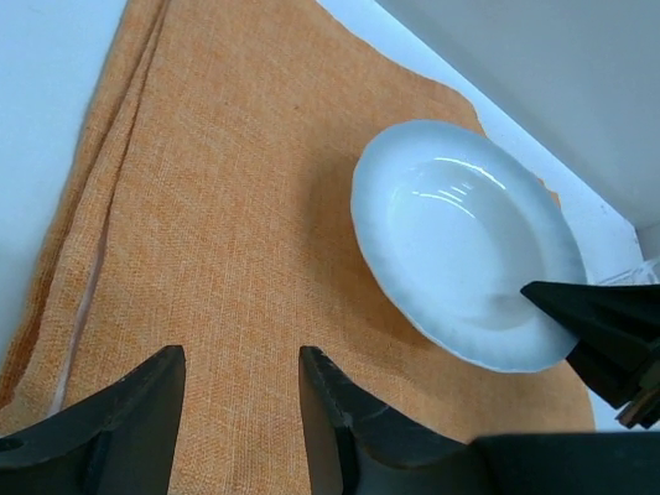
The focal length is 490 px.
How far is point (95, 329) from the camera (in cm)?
19.3
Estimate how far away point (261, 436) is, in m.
0.228
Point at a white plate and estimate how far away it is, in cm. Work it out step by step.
Position in the image: (457, 228)
Opposite edges: (368, 145), (571, 348)
Size in the image = √((571 − 368)² + (348 − 145)²) = 287 px
Actual size ≈ 18.0 cm
Distance = focal length × actual size ÷ size in the image = 490 × 18.0 ÷ 287 = 30.7 cm
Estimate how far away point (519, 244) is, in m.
0.342
